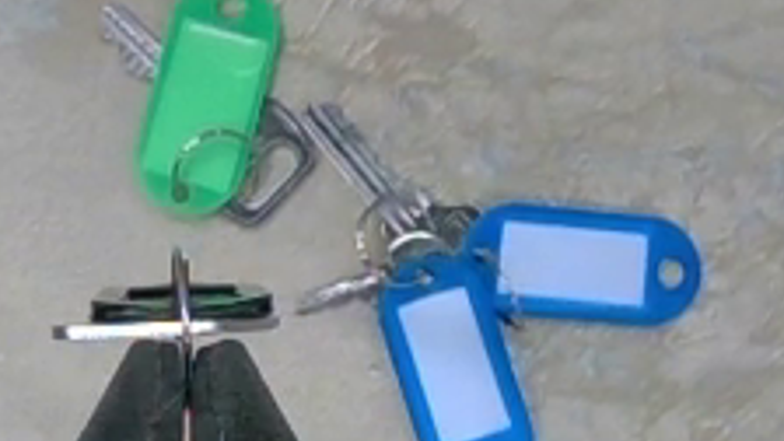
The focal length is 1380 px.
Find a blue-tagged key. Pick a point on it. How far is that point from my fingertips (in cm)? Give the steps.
Where the fingertips would meet: pixel (187, 371), depth ≈ 15.0 cm
Blue-tagged key: pixel (467, 414), depth ≈ 27.2 cm
Ahead = object depth - fingertip depth = 27.2 - 15.0 = 12.2 cm
Right of the fingertips ≈ 5.4 cm
Down from the fingertips ≈ 2.2 cm
Distance = sqrt(ahead^2 + right^2 + down^2) = sqrt(12.2^2 + 5.4^2 + 2.2^2) = 13.5 cm
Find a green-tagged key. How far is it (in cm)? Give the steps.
Pixel: (225, 33)
Edges: (157, 83), (259, 107)
Apparent span = sqrt((259 - 157)^2 + (107 - 83)^2) = 105 px
True span ≈ 2.1 cm
Distance = focal length * true span / apparent span = 1380 * 2.1 / 105 = 27.6 cm
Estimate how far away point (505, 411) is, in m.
0.271
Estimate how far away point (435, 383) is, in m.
0.272
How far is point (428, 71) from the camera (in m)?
0.279
